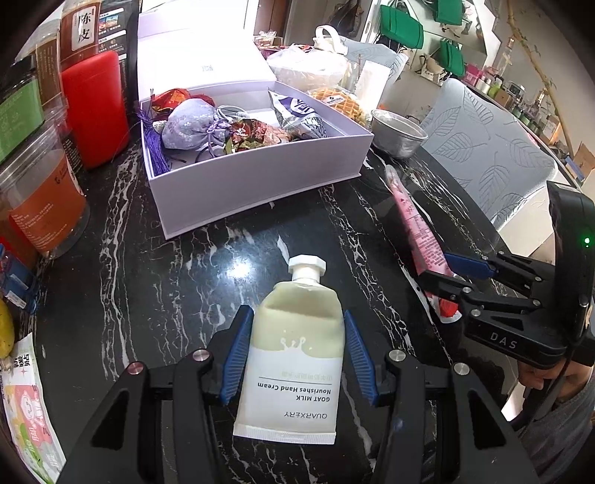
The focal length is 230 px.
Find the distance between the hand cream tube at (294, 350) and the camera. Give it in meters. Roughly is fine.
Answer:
0.10 meters
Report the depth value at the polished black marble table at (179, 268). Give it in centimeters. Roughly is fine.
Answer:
15 centimeters
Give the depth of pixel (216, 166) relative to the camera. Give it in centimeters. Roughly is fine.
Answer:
14 centimeters
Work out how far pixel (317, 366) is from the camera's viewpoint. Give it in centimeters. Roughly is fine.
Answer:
10 centimeters
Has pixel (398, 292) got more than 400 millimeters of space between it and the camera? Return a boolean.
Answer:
false
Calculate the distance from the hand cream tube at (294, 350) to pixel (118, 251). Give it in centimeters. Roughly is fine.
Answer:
16 centimeters
